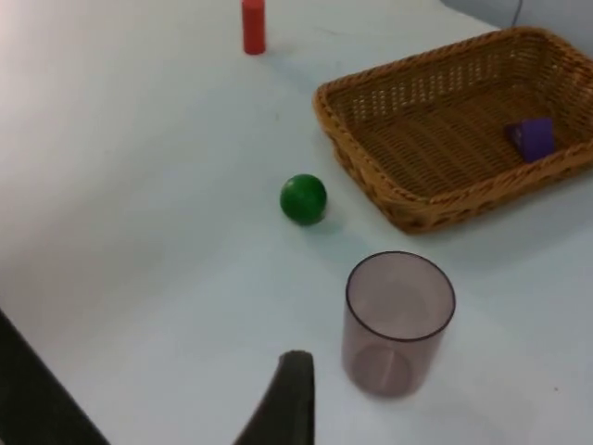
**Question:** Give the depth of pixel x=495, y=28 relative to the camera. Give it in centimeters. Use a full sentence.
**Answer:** The z-distance from the camera to pixel x=495, y=28 is 76.5 centimeters.

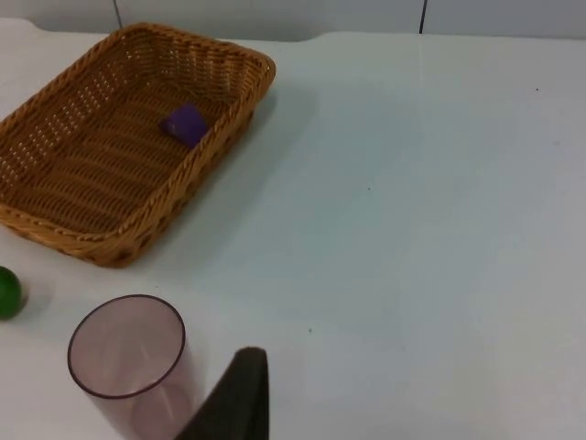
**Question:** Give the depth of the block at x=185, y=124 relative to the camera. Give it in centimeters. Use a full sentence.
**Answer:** The z-distance from the camera to the block at x=185, y=124 is 57.6 centimeters.

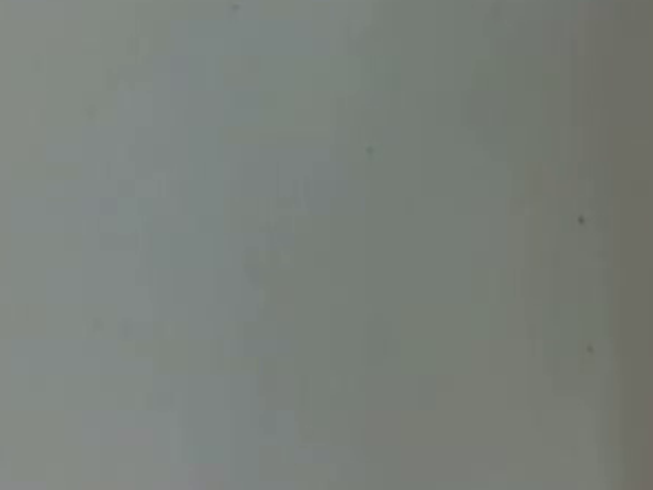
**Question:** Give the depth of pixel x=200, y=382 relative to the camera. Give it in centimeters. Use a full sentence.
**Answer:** The z-distance from the camera to pixel x=200, y=382 is 24.6 centimeters.

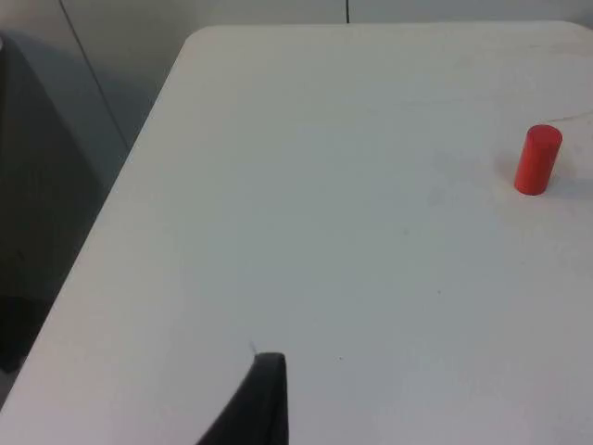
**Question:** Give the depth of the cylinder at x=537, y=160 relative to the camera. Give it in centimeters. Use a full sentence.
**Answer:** The z-distance from the camera to the cylinder at x=537, y=160 is 49.2 centimeters.

